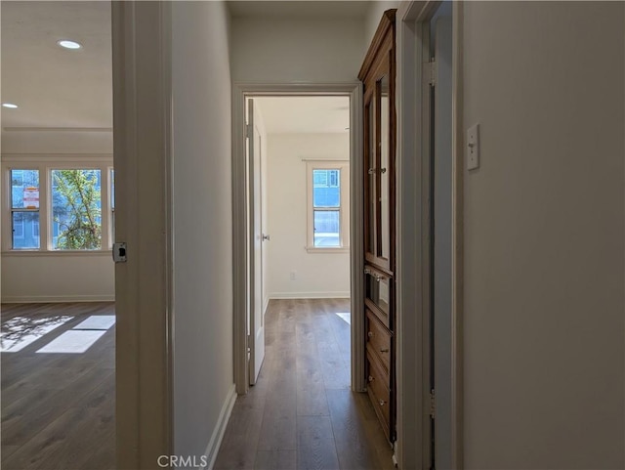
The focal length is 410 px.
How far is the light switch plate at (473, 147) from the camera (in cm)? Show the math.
Edge pixels: (472, 125), (473, 170)
Actual span ≈ 11.6 cm
Span in pixels = √((473 − 472)² + (170 − 125)²) = 45 px
Depth = focal length × actual span ÷ span in pixels = 410 × 11.6 ÷ 45 = 105.7 cm
